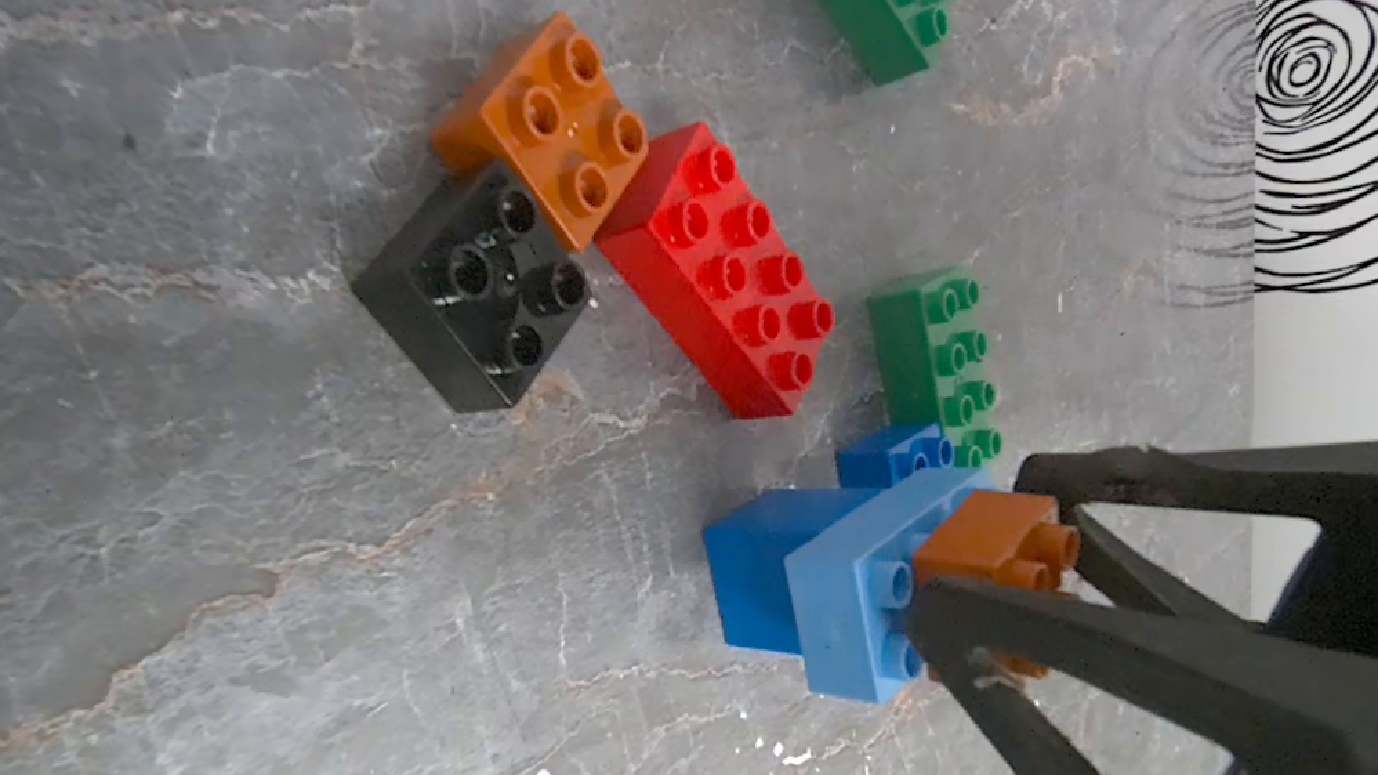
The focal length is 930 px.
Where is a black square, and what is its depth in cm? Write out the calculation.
Position in the image: (477, 286)
Opposite edges: (408, 354), (553, 231)
Apparent span = sqrt((553 - 408)^2 + (354 - 231)^2) = 190 px
Actual span ≈ 3.6 cm
Distance from the camera = focal length * actual span / apparent span = 930 * 3.6 / 190 = 17.6 cm
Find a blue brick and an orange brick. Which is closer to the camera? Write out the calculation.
Blue brick: at (900, 441), depth ≈ 27.9 cm
Orange brick: at (541, 113), depth ≈ 17.9 cm
Compare the depths: 17.9 < 27.9
Closer: orange brick
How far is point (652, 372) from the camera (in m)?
0.229
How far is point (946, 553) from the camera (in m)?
0.197
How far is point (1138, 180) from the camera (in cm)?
47.7
